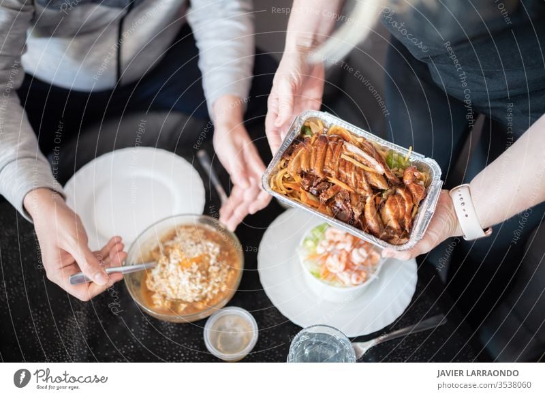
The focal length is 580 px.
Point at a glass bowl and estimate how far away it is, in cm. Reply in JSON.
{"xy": [145, 255], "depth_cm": 88.5}
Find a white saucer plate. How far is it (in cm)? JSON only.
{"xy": [309, 302], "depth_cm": 90.9}
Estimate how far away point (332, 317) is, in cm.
89.8
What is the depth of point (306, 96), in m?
0.959
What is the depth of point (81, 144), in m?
0.929
